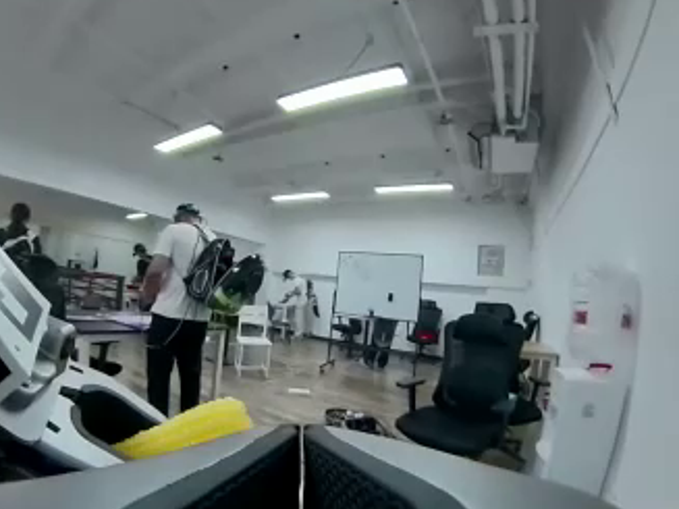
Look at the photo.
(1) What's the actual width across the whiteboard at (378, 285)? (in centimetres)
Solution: About 81.1 centimetres
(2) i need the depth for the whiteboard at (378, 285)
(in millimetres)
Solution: About 4145 millimetres
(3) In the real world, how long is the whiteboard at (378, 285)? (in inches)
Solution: About 45.2 inches
